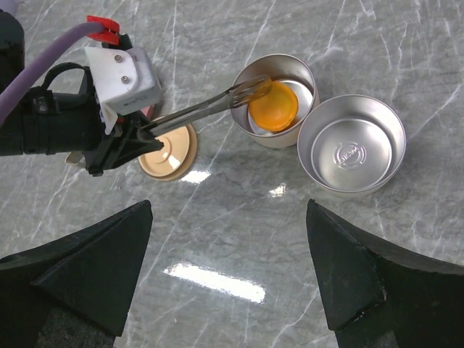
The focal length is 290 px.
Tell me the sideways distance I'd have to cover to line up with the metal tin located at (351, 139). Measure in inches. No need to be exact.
6in right

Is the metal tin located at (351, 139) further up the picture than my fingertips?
Yes

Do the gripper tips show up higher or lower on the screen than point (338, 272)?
Higher

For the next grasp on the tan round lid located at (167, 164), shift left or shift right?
Left

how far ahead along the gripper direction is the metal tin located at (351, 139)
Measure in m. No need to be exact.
0.19m

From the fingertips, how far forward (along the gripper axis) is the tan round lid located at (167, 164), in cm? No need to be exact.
23cm

